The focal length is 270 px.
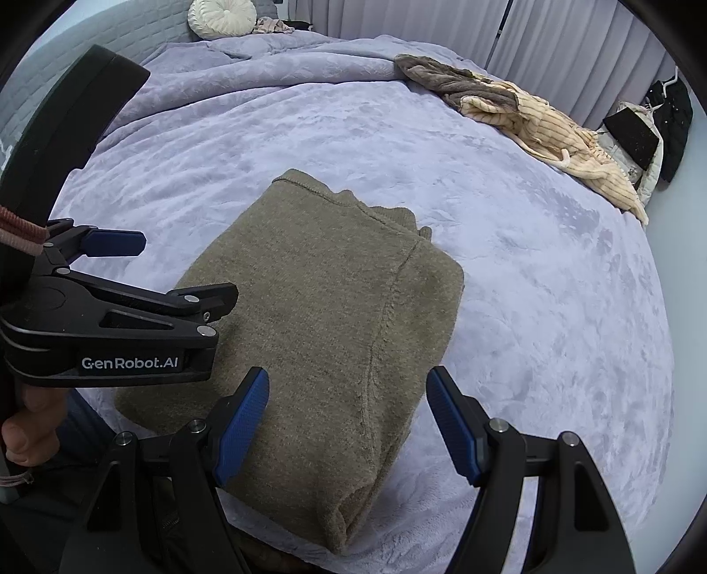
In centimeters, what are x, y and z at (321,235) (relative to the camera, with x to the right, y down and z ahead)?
(-2.1, -5.7, 22.8)

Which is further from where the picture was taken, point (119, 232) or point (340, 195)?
point (340, 195)

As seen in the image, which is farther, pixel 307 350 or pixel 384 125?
pixel 384 125

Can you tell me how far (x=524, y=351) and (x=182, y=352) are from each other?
0.909 feet

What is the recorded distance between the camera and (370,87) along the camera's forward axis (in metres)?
0.507

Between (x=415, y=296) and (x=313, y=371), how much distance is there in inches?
3.67

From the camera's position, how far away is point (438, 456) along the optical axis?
0.176 metres

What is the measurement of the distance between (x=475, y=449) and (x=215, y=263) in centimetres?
20.5

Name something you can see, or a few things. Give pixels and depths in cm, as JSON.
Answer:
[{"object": "lavender plush blanket", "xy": [552, 309], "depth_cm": 25.9}]

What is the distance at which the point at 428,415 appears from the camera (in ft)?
0.634

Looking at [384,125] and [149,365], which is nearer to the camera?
[149,365]

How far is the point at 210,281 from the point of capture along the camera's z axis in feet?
0.612

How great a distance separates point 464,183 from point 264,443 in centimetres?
39.9

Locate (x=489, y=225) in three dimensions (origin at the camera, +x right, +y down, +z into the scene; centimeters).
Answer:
(18.9, -10.1, 31.3)

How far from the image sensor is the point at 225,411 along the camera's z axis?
0.081 metres

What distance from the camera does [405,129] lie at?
1.328 feet

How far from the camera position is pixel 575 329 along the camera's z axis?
24.7 centimetres

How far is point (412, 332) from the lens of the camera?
18.3 cm
